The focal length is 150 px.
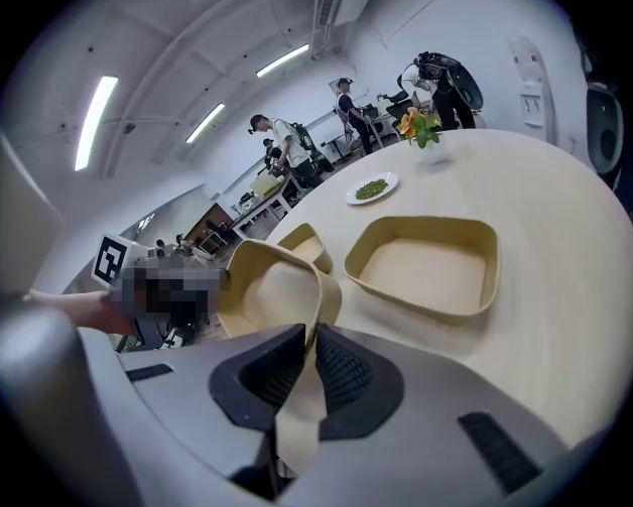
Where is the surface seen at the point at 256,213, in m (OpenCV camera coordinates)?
(-0.697, -0.466, 1.645)

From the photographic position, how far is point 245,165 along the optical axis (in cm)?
407.7

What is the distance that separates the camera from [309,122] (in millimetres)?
3585

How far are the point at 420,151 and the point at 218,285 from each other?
52.0 cm

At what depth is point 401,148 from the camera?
496mm

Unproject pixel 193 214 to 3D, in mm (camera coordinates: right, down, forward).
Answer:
(-4186, -1297, 4163)

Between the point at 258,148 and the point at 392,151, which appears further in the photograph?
the point at 258,148

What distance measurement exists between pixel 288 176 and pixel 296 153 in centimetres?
37.2

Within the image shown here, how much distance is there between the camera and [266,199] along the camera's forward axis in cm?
158.8

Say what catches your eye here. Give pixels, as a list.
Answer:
- held container (275, 292)

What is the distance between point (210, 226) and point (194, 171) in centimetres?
199.7

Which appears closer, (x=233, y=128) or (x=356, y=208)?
(x=356, y=208)

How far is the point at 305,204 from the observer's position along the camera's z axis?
0.644 metres

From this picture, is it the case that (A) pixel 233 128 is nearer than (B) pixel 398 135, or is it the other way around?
(B) pixel 398 135

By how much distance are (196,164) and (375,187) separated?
6.127 meters

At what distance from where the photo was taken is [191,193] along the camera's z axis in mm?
4012

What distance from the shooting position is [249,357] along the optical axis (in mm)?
62

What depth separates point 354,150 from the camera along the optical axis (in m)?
3.724
